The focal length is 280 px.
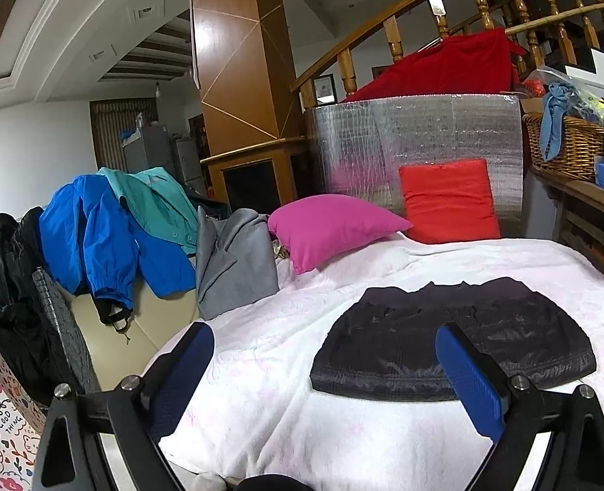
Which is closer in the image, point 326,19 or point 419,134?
point 419,134

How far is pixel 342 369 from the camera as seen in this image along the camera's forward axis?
414mm

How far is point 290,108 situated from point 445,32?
34.41 inches

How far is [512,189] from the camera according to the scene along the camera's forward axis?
0.98m

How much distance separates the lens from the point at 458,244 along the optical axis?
0.86m

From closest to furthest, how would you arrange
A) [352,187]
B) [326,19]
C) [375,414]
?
[375,414], [352,187], [326,19]

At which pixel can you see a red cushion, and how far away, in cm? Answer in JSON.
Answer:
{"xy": [448, 199], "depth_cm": 100.7}

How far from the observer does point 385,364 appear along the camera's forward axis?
0.40 m

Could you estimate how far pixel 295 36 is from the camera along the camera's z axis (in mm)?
3505

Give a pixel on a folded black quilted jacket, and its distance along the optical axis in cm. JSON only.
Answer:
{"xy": [397, 342], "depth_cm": 43.8}

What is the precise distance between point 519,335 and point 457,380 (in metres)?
0.43

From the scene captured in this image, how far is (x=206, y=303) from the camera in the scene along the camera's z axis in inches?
31.11

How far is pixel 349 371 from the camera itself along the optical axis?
1.337ft

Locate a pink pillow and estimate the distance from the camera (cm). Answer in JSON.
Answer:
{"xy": [332, 226], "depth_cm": 80.2}

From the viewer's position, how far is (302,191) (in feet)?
4.20

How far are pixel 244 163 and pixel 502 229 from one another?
1.27 meters

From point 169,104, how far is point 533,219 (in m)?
5.82

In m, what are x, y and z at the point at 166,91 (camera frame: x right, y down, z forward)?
(-2.743, -3.004, 4.331)

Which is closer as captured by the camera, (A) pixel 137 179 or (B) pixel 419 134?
(A) pixel 137 179

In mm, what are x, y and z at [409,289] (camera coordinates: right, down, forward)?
(289, 121, 698)

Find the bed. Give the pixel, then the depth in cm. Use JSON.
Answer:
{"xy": [278, 387], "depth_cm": 47.9}

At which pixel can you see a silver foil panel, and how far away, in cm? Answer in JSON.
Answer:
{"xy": [412, 137], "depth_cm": 109.5}
